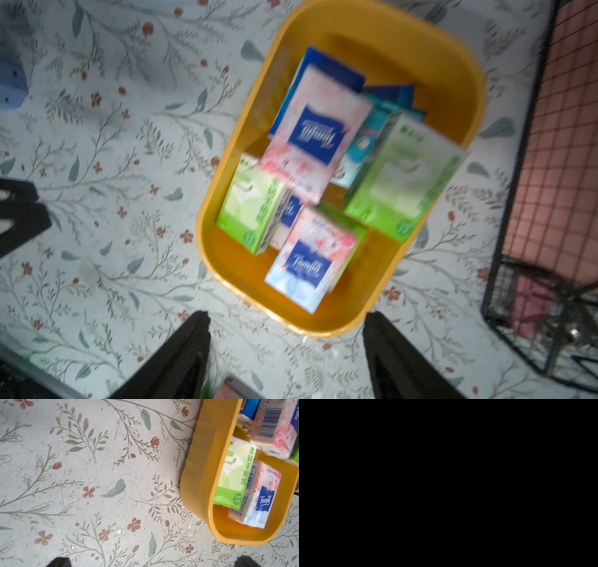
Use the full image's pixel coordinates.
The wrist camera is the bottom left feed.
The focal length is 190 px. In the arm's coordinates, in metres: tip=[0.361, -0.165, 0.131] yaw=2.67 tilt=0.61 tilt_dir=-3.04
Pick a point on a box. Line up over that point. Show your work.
Box: at (207, 441)
Going straight down, the gripper lands at: (91, 496)
Offset right in the image ~ 0.115 m
Offset up in the image ~ 0.048 m
Image right, in the arm's axes = (cos(yaw), sin(yaw)) = (cos(2.67), sin(2.67)) = (-0.891, 0.454)
Image up, in the arm's axes = (-sin(yaw), cos(yaw)) = (-0.454, -0.891)
Move = offset right * image right + offset up * image up = 0.115 * (-0.891, 0.454) + 0.048 * (-0.454, -0.891) = (-0.124, 0.009) m
Target = tip + move = (0.361, -0.165) + (-0.124, 0.009) = (0.237, -0.156) m
Length of the move = sqrt((-0.124)**2 + 0.009**2) = 0.124 m
Lined up before the move (within 0.02 m)? 0.124 >= 0.02, so no
